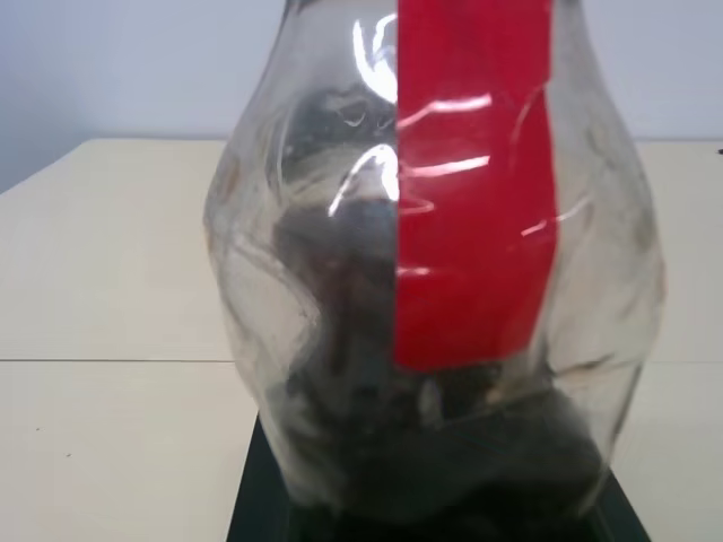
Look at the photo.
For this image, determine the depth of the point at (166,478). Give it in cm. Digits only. 18.5
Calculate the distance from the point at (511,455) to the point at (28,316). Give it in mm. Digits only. 297
